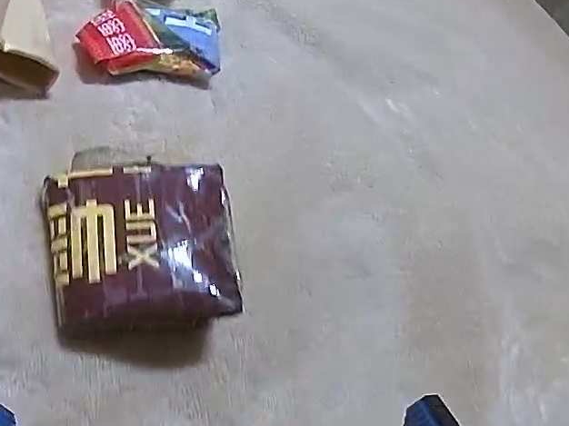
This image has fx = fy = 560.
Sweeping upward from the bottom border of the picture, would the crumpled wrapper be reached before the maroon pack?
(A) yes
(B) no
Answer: (B)
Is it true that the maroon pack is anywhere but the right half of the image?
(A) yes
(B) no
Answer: (A)
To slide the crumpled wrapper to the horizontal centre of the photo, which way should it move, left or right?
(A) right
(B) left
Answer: (A)
